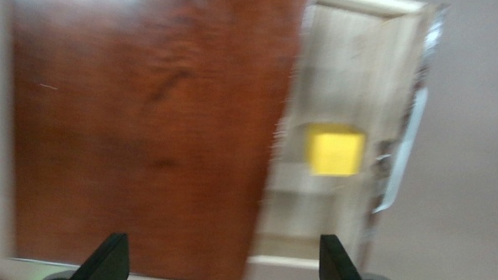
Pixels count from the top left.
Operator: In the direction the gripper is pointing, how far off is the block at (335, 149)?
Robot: 236 mm
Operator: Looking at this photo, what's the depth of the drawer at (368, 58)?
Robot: 400 mm
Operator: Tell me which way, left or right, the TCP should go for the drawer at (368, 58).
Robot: right
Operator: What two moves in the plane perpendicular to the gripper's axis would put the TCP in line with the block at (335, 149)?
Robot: 121 mm to the right / 16 mm up
